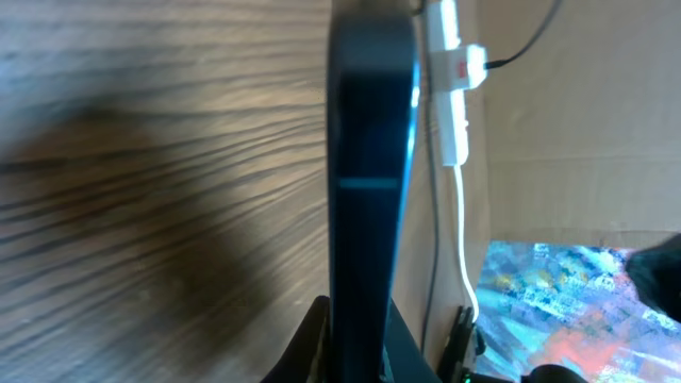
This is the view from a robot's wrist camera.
What is the distance between the camera and the spot at pixel (318, 300) in centimeters? Reply in plain English.
Around 8.7cm.
Less than 3.3cm between the lens and the spot at pixel (292, 345)? True or false?
False
what is distance of the spot at pixel (302, 362) to the camera
(in centimeters) Reply in plain English.
6.2cm or so.
Is the camera closer to the spot at pixel (587, 129) than to the spot at pixel (212, 163)? True or false?
False
